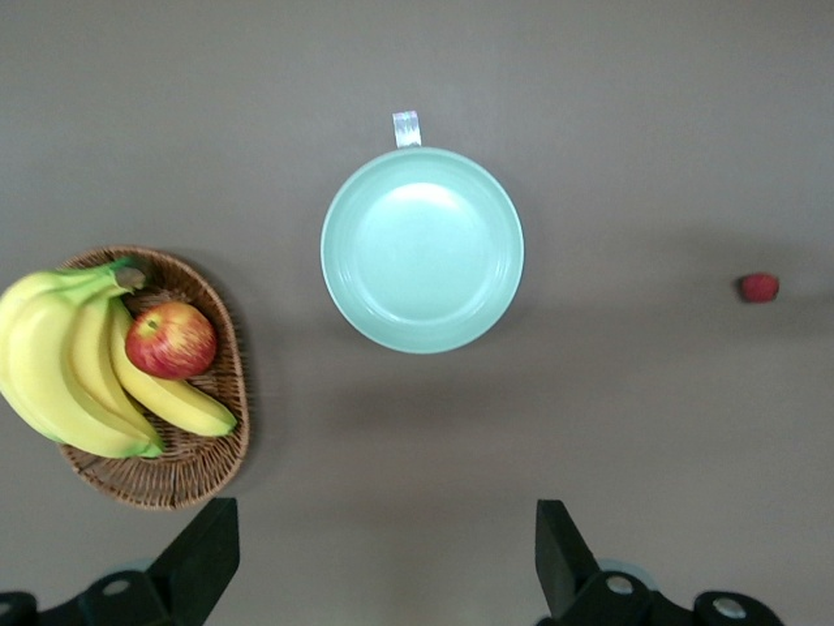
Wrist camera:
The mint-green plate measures 19.7 centimetres across.
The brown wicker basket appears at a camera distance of 55.2 centimetres.
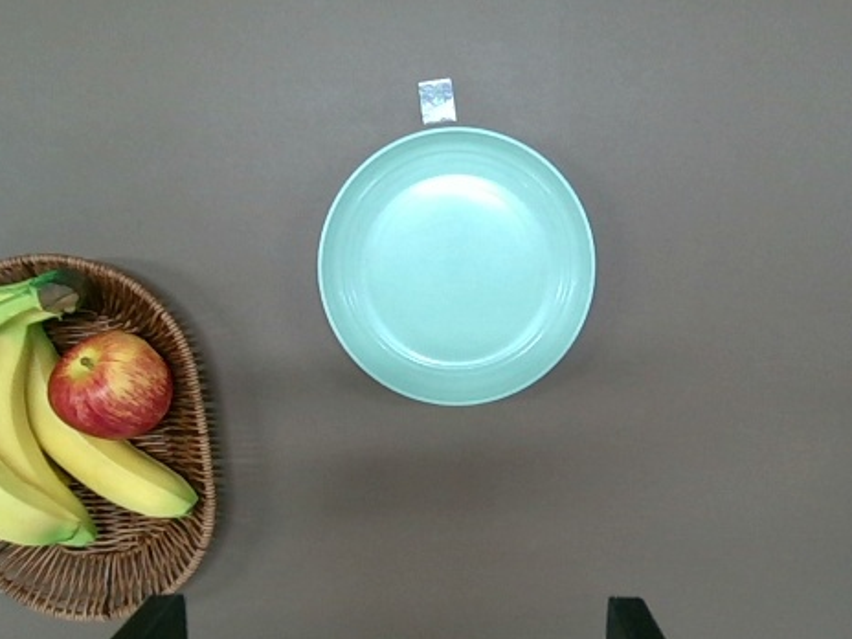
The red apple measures 7.8 centimetres across.
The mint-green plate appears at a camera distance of 52.4 centimetres.
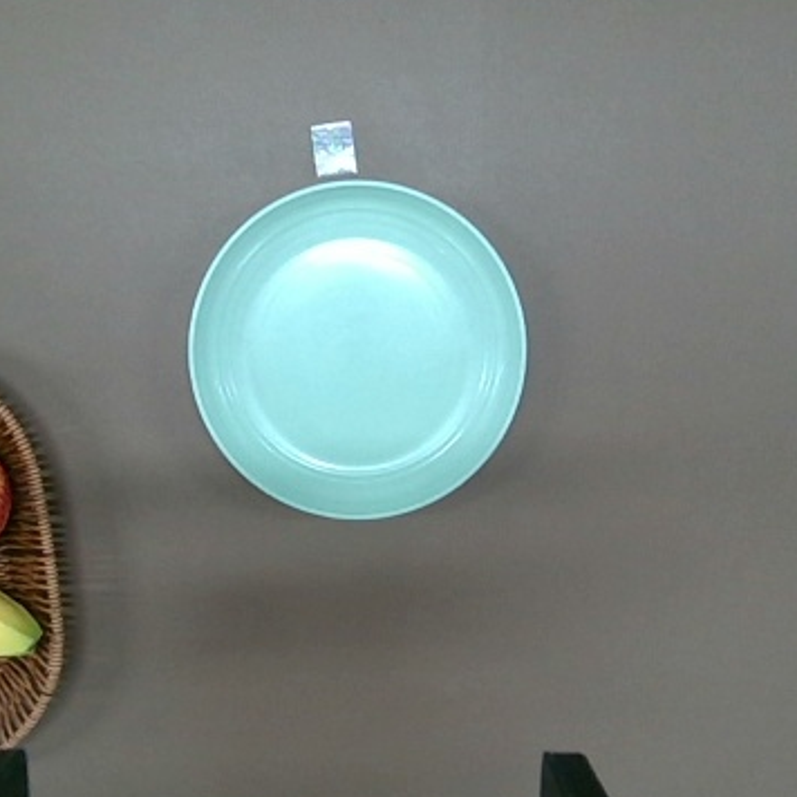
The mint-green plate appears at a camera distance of 52.4 centimetres.
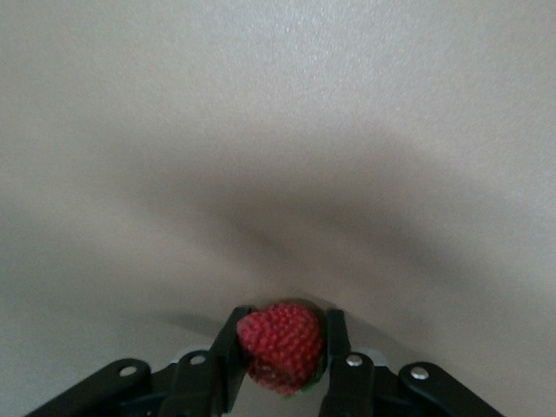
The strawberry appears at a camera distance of 13.0 centimetres.
